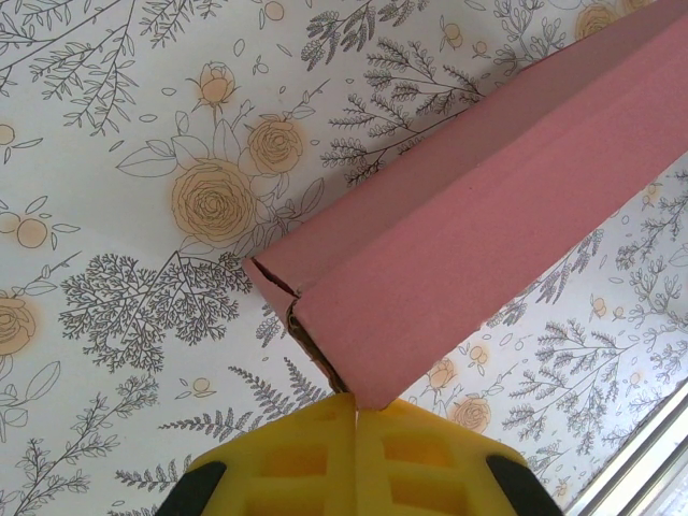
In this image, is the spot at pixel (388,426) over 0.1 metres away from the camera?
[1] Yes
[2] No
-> 2
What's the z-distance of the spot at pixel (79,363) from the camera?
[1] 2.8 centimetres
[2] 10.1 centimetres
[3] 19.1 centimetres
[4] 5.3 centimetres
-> 3
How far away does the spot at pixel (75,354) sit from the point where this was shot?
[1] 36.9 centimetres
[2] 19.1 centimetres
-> 2
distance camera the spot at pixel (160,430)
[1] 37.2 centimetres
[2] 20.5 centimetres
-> 2
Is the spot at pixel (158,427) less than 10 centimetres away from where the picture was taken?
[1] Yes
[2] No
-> 2
